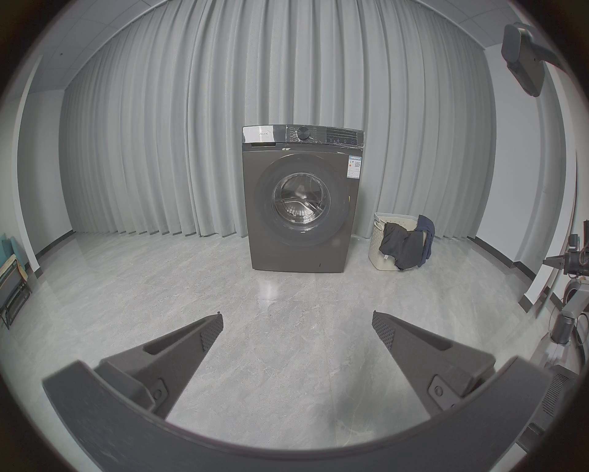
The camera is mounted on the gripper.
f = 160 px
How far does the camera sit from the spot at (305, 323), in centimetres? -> 69.1 centimetres.
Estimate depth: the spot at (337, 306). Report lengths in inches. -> 30.8 inches.
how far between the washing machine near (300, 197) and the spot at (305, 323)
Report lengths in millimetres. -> 617 millimetres.
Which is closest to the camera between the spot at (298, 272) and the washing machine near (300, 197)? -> The washing machine near (300, 197).
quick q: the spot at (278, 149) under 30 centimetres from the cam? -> Nope.
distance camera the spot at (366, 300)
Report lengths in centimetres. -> 80.7 centimetres.
